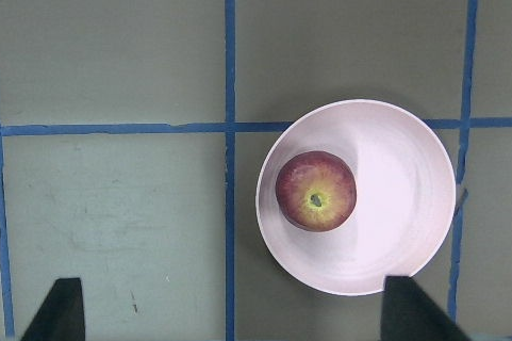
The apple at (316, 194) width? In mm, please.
70mm

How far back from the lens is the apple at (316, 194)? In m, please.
0.441m

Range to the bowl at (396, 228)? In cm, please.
51.5cm

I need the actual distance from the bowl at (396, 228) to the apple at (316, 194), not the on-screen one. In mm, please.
131mm

